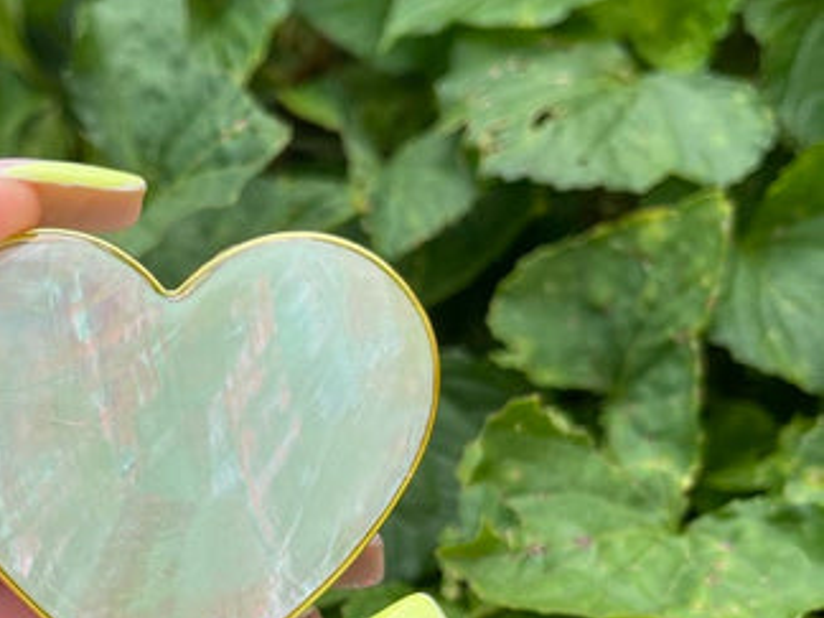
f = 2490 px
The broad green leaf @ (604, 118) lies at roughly 53 centimetres from the camera.
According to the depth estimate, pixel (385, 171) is 55 centimetres from the camera.
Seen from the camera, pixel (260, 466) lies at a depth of 40 centimetres.
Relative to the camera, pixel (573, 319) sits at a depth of 53 centimetres.
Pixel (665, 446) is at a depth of 51 centimetres.
